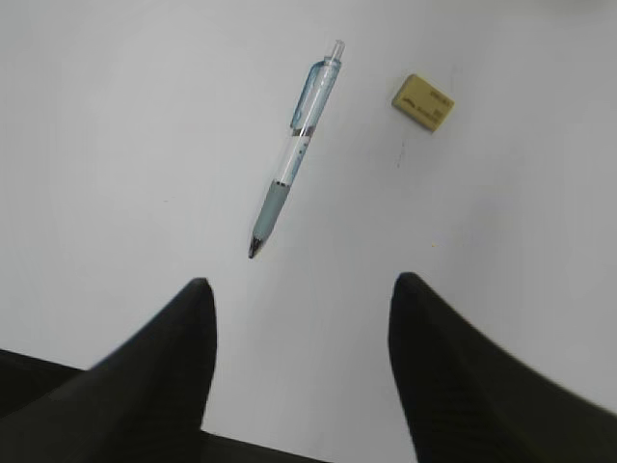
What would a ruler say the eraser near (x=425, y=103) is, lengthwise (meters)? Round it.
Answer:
0.03
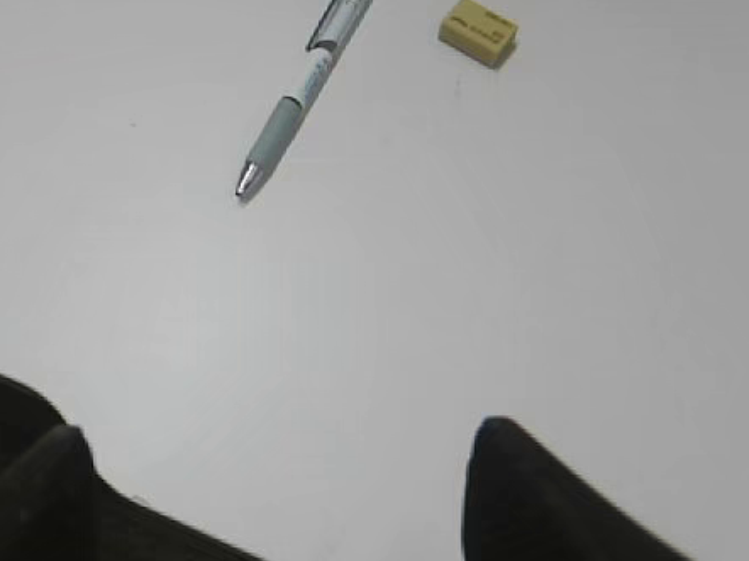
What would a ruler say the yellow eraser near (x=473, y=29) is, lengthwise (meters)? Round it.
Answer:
0.03
